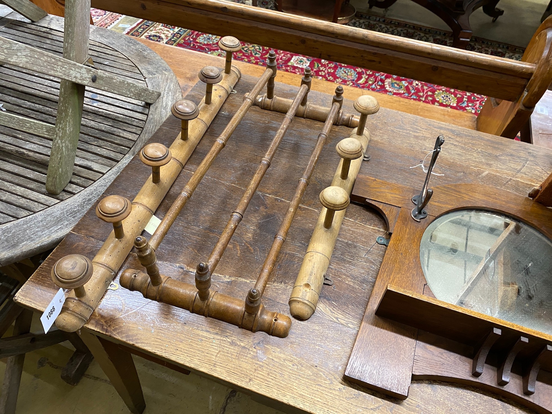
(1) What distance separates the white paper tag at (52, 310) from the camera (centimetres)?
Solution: That's 107.5 cm.
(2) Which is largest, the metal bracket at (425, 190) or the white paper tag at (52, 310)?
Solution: That would be the metal bracket.
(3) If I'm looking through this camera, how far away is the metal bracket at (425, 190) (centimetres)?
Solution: Roughly 121.6 cm.
